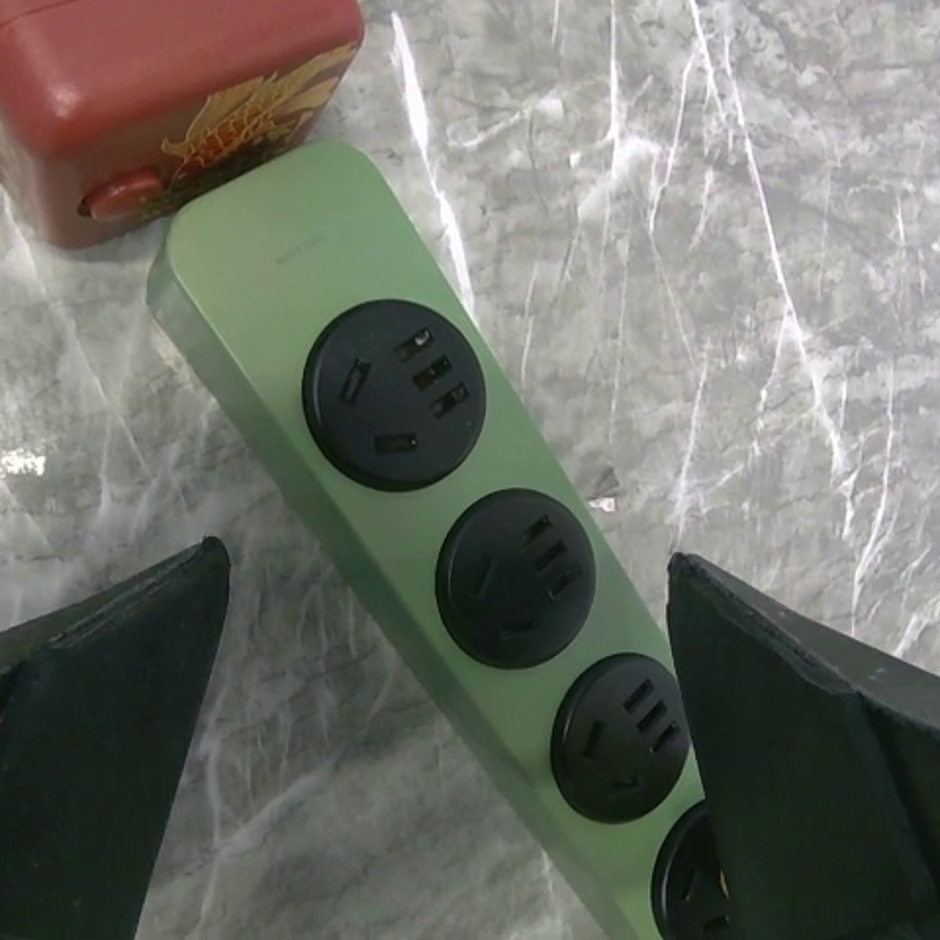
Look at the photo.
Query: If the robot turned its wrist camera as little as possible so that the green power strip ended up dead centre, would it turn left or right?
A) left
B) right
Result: A
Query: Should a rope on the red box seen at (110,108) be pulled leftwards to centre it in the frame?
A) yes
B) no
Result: B
